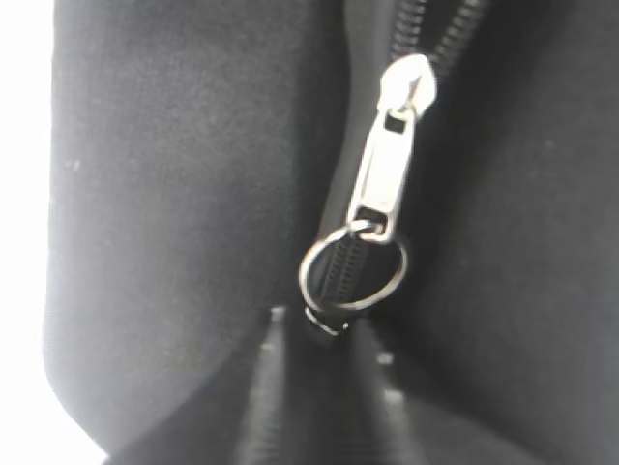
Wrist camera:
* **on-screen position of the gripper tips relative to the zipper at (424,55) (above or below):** below
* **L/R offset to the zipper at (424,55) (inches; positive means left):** -0.6
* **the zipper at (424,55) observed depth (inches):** 3.1
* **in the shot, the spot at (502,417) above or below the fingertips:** below
